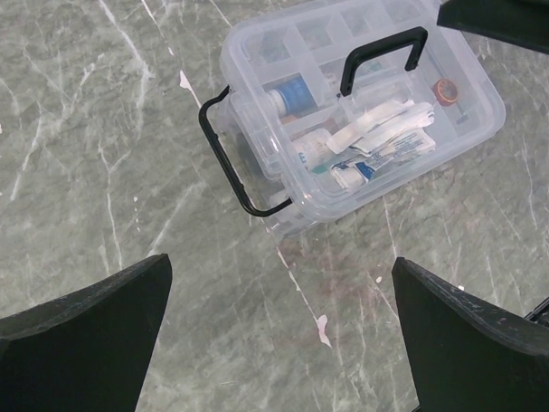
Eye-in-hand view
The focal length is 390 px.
Question: The side latch at pixel column 222, row 154: still ahead of the fingertips after they advance 3 inches in the direction they face? Return JSON.
Answer: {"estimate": true}

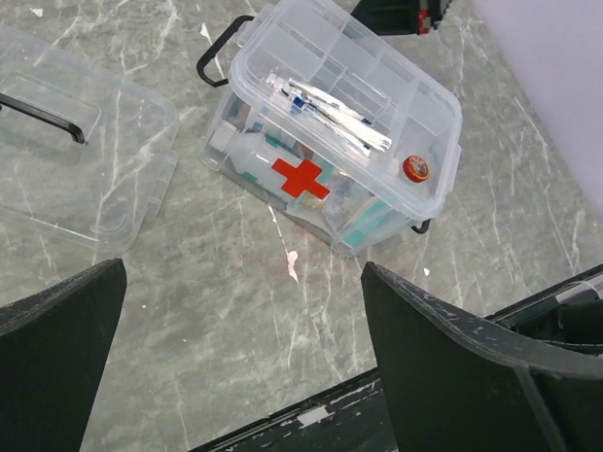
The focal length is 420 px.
Question: The dark lid handle at pixel column 31, row 114: still ahead of the fingertips after they advance 4 inches in the direction they face? Return JSON.
Answer: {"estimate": true}

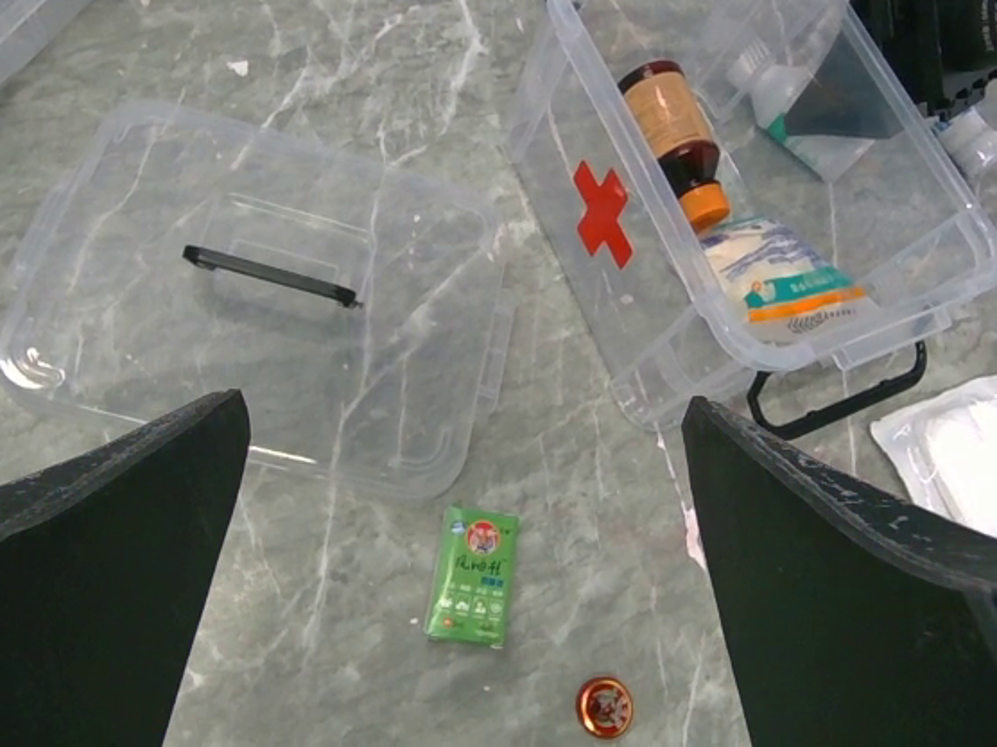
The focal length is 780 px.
Question: The green sachet at pixel column 474, row 574: still ahead of the fingertips after they advance 2.8 inches in the direction they face? Return JSON.
Answer: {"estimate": false}

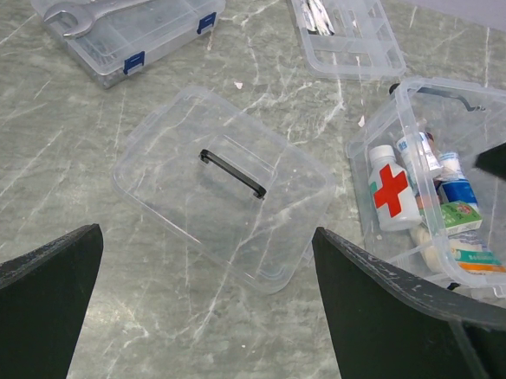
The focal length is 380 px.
Question: The spanner at pixel column 116, row 0: still ahead of the fingertips after they advance 20 inches in the direction they face? Return JSON.
Answer: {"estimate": false}

